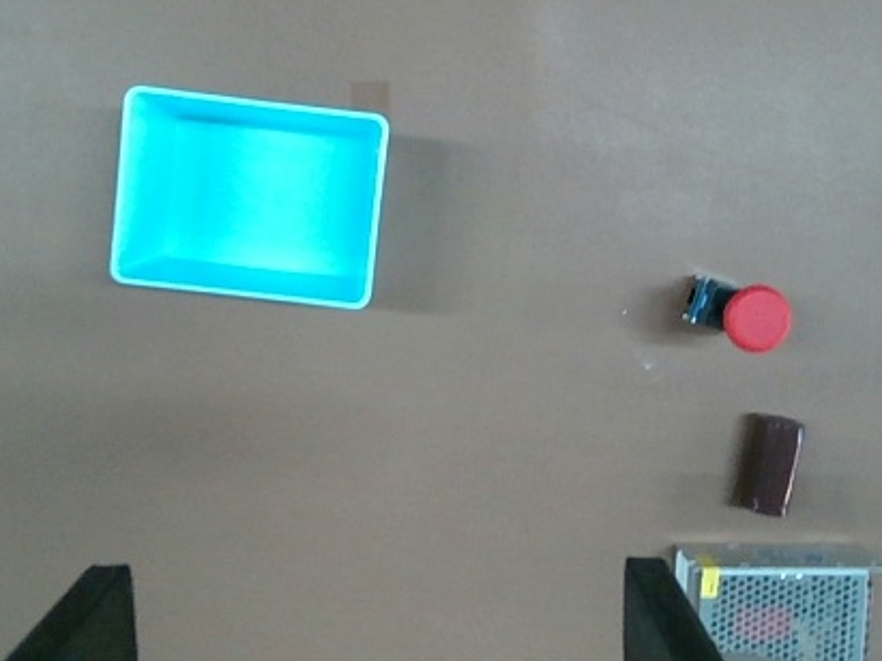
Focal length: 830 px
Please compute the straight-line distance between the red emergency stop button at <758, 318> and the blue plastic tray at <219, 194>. About 0.33 metres apart.
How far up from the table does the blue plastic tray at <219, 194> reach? It stands 0.05 metres high.
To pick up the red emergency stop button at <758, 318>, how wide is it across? Probably around 0.04 metres.
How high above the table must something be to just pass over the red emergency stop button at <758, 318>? Its top is 0.07 metres up.
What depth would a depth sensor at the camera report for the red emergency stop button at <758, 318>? About 0.47 metres.
